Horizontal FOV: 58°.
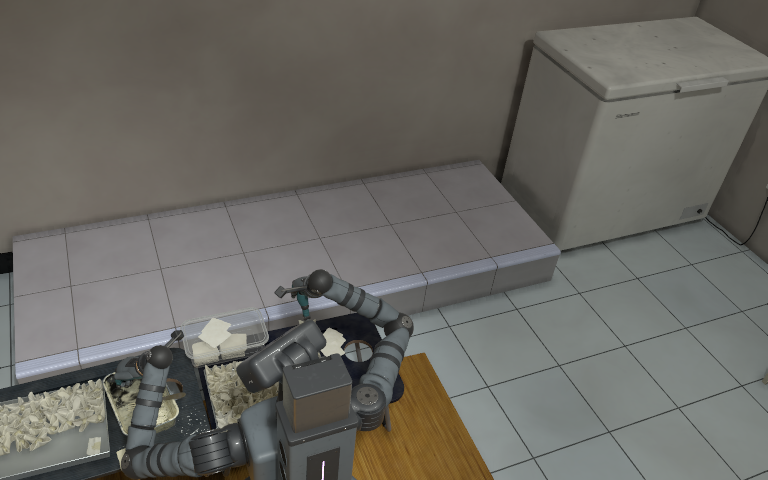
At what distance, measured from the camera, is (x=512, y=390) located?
8.256ft

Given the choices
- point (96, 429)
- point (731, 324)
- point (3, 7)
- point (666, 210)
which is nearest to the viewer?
point (96, 429)

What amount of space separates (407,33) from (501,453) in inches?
64.56

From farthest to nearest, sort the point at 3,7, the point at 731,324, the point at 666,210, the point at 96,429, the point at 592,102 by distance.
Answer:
the point at 666,210 > the point at 731,324 > the point at 592,102 > the point at 3,7 > the point at 96,429

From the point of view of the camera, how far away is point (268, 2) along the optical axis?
248.3cm

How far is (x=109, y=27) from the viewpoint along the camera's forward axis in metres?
2.33

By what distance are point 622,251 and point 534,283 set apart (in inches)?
20.92

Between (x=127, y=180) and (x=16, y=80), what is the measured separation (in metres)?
0.54

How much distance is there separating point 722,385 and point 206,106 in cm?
222.6

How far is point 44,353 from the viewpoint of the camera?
7.381 feet

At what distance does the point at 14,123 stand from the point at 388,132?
1.46 m

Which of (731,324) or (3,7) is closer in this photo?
(3,7)

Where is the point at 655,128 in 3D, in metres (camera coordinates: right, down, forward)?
(1.106, -0.454, 2.823)

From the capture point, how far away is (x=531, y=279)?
9.628 ft

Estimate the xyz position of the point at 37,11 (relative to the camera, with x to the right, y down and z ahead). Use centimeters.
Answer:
(-110.4, -72.8, 220.9)

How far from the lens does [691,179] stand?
10.315ft

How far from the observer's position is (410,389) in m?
2.48

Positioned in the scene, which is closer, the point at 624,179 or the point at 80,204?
the point at 80,204

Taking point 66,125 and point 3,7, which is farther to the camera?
point 66,125

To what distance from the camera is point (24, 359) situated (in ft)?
7.30

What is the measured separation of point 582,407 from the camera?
97.82 inches

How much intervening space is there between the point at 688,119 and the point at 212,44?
1.93 m

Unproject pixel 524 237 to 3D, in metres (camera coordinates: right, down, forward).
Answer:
(0.596, -0.011, 2.939)
